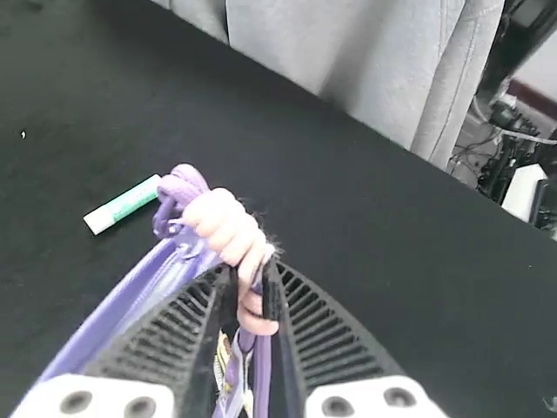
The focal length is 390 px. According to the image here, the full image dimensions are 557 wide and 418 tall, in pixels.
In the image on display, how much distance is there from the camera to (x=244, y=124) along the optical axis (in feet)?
1.591

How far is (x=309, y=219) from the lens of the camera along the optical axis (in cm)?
42.8

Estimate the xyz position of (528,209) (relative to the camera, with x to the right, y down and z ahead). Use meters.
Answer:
(0.747, 0.014, 1.153)

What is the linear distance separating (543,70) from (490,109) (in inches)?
11.01

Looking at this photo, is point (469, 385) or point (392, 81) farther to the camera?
point (392, 81)

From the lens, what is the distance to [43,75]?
0.480 meters

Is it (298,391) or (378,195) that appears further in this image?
(378,195)

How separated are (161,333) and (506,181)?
1.428 m

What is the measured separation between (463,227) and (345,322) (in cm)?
39.9

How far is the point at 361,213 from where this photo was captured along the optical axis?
439 mm

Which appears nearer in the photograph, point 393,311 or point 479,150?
point 393,311

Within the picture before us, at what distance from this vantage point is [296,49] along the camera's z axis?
21.31 inches

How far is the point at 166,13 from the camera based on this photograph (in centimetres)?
56.3

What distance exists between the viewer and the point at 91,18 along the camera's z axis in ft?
1.758

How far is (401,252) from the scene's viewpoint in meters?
0.424

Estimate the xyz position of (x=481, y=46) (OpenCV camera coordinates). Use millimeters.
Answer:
(270, -204, 510)

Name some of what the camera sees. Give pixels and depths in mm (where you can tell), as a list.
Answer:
- green-and-white stick (123,205): 402 mm
- pouch (144,288)

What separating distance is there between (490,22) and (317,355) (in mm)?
534
